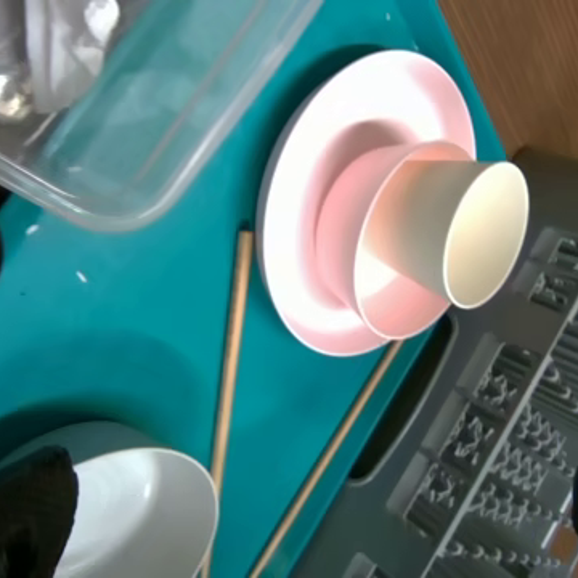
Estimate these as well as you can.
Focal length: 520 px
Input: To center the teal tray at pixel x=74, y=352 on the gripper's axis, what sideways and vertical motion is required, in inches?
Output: left: 4.5, down: 2.3
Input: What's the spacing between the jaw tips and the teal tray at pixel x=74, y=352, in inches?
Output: 7.2
